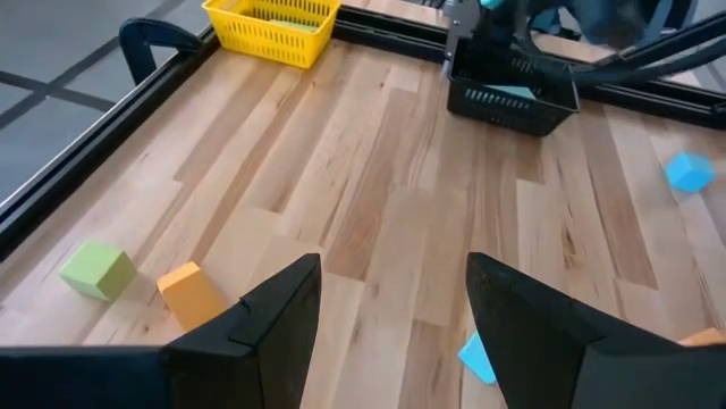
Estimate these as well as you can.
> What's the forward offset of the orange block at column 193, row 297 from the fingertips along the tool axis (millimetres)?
128 millimetres
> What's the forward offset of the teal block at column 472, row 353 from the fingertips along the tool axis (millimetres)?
120 millimetres
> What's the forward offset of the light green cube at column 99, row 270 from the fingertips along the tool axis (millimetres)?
126 millimetres
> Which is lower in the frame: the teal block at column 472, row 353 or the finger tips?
The teal block at column 472, row 353
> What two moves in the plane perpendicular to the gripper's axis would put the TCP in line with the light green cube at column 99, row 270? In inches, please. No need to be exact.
8 inches left, then 3 inches down
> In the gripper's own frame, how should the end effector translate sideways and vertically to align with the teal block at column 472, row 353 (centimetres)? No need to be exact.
7 centimetres right, then 14 centimetres down
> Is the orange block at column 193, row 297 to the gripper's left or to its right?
Left
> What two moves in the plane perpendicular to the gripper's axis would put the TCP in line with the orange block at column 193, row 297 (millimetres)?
134 millimetres left, then 94 millimetres down
